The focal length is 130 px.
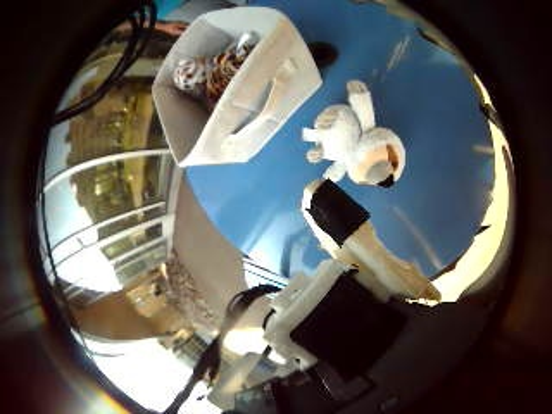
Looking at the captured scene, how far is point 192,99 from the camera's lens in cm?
25.8

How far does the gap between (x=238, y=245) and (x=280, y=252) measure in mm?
142

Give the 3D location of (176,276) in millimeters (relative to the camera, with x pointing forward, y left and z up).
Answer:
(3624, 3529, -2654)

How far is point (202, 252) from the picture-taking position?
7.054 feet

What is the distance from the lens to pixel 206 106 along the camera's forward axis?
28.0 cm

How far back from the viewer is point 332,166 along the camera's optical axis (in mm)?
199

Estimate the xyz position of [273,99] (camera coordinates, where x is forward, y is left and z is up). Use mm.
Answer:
(128, 1, 122)

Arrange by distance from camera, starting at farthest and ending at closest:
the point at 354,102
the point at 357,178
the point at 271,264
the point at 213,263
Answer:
1. the point at 213,263
2. the point at 271,264
3. the point at 357,178
4. the point at 354,102

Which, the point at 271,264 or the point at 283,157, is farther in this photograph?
the point at 271,264

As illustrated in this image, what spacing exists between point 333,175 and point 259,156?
157mm

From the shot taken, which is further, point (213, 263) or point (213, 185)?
point (213, 263)

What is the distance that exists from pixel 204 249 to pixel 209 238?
0.397m

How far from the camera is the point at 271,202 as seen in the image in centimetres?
28.9

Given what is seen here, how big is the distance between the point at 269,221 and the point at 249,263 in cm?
24.7

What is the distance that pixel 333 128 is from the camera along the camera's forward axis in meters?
0.135

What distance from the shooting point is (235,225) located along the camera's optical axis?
367 mm

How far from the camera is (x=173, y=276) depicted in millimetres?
3808

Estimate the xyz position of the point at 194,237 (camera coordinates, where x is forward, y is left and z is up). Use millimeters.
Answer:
(2157, 1491, -626)

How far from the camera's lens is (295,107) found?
7.97 inches

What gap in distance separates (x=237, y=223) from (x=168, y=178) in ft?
6.668

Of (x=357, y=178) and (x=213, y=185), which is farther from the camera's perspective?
(x=213, y=185)

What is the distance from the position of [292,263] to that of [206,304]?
484.6cm

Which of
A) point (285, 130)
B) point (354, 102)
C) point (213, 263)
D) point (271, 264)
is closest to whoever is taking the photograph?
point (354, 102)
